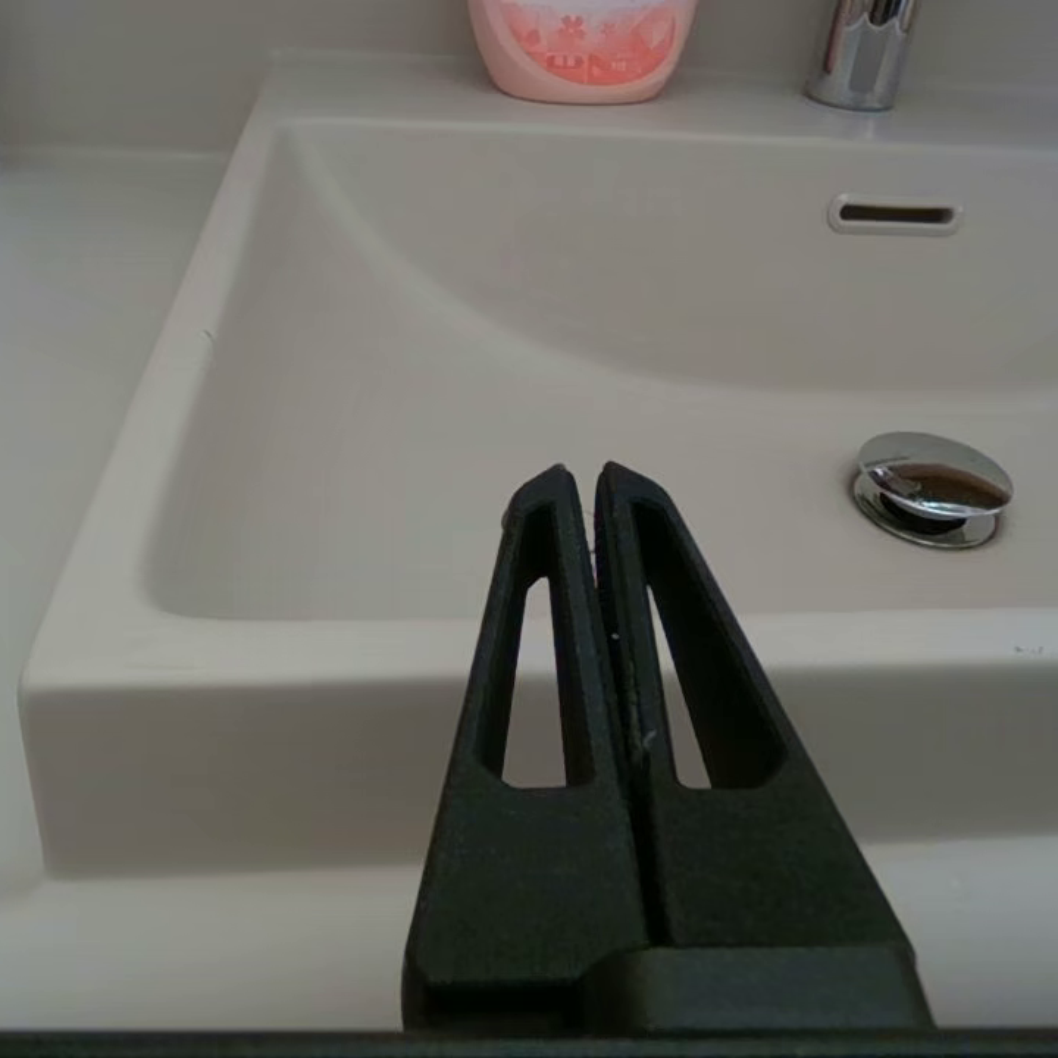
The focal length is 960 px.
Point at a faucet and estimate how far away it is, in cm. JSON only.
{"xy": [861, 63], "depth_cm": 49.5}
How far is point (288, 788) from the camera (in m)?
0.17
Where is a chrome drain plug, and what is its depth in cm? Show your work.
Location: (933, 490)
Edge pixels: (857, 466), (999, 513)
Size in the image = √((999 − 857)² + (513 − 466)²) = 150 px
Actual size ≈ 6.3 cm
Depth = focal length × actual size ÷ size in the image = 960 × 6.3 ÷ 150 = 40.3 cm
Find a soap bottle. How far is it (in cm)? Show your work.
Location: (567, 49)
Edge pixels: (481, 52), (681, 52)
Size in the image = 681 − 481 = 200 px
Actual size ≈ 10.0 cm
Depth = focal length × actual size ÷ size in the image = 960 × 10.0 ÷ 200 = 48.0 cm
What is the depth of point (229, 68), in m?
0.52
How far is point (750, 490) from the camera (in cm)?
44.0
